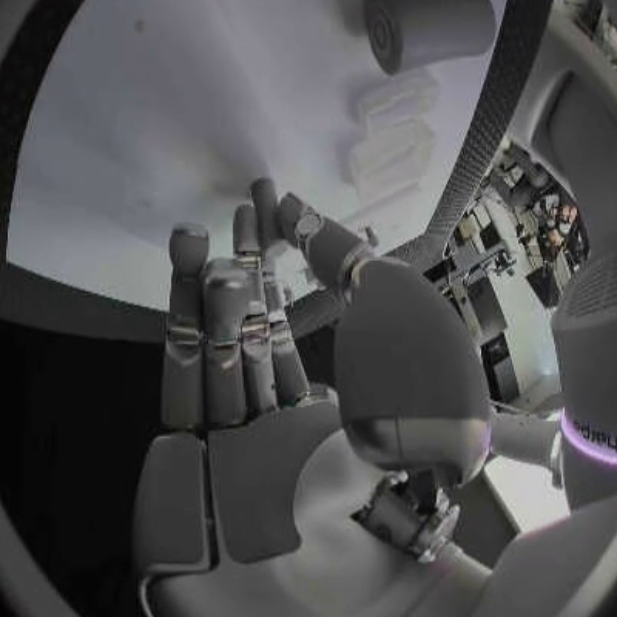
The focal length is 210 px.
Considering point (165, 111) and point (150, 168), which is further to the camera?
point (150, 168)

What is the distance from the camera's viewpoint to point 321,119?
10.4 centimetres

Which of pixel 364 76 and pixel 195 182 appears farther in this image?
pixel 195 182

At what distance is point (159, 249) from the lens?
146 mm

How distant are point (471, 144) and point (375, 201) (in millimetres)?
132

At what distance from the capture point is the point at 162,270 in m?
0.171

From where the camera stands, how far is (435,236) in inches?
15.18

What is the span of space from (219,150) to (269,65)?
49 mm

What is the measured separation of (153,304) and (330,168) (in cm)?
23.3

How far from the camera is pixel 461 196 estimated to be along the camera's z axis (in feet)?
0.864

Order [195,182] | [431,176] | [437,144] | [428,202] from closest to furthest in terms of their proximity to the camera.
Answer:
[195,182] < [437,144] < [431,176] < [428,202]

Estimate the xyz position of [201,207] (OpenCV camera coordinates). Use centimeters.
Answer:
(-7.8, -5.7, 13.1)

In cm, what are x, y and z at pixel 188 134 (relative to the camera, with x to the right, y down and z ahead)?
(-6.5, -7.3, 8.4)

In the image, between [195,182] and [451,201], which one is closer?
[195,182]

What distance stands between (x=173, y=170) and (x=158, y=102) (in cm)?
3.8

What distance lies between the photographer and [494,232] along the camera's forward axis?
39.38 inches

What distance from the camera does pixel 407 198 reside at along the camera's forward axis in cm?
21.2

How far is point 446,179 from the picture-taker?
0.201m

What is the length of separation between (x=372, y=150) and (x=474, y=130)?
132mm

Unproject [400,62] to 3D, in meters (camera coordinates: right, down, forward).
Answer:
(0.052, -0.111, 0.076)

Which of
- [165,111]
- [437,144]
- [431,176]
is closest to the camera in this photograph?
[165,111]

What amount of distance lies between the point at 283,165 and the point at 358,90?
0.063 meters

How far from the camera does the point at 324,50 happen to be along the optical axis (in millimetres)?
68
